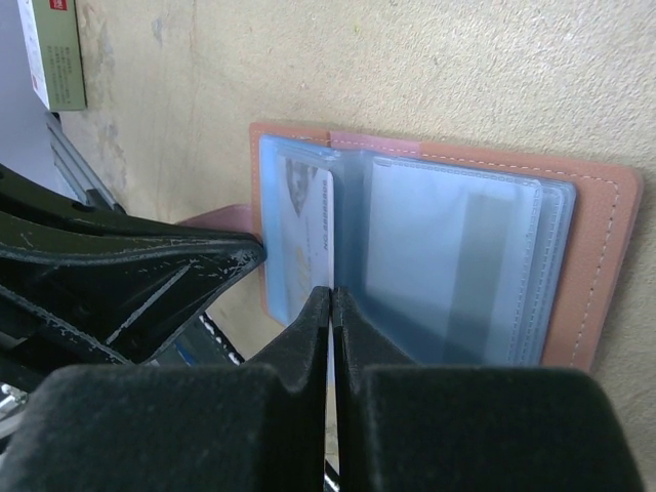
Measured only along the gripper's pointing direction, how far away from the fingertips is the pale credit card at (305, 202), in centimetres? 3.1 cm
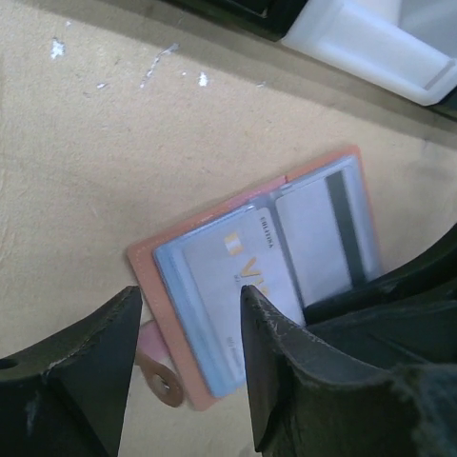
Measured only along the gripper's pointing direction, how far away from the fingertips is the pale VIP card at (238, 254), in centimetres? 4.6 cm
